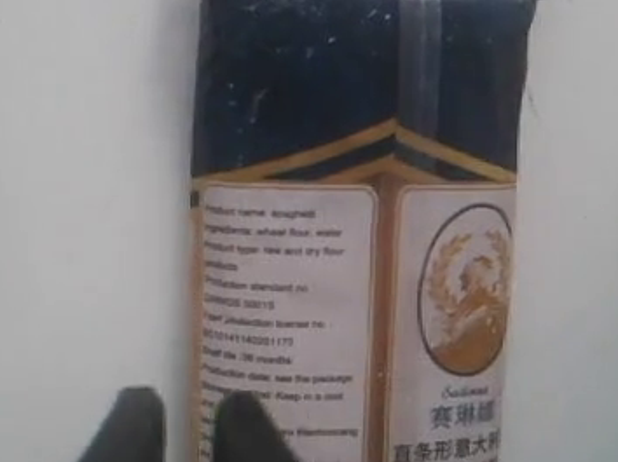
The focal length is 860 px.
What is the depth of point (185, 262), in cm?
23.1
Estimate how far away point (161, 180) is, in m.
0.228
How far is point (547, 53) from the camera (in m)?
0.243
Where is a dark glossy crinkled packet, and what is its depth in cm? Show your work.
Location: (360, 82)
Edges: (194, 316), (507, 307)
Size in pixels = sqrt((507 - 194)^2 + (316 - 307)^2) = 313 px
Real size: about 7.8 cm
Depth = focal length * real size / size in pixels = 860 * 7.8 / 313 = 21.4 cm
